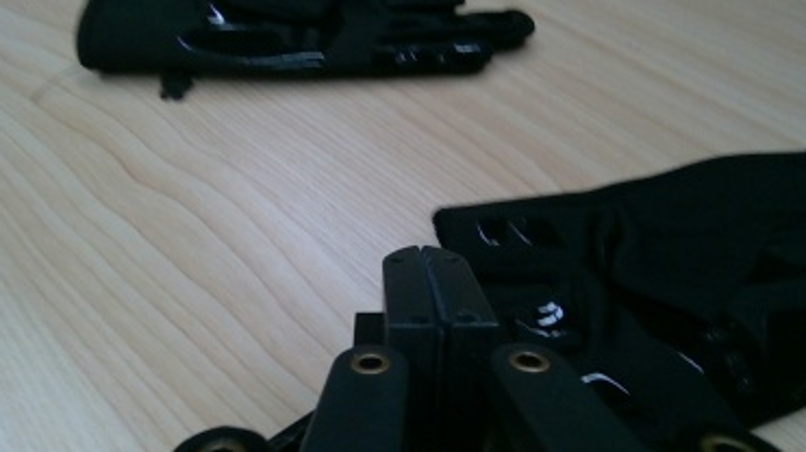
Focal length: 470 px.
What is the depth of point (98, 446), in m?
0.139
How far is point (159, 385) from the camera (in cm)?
15.0
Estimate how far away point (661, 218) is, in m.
0.188
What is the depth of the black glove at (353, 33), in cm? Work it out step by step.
True span ~ 21.8 cm
Edges: (79, 33), (531, 33)
Apparent span = 531 - 79 = 452 px
Depth = focal length * true span / apparent span = 470 * 21.8 / 452 = 22.7 cm
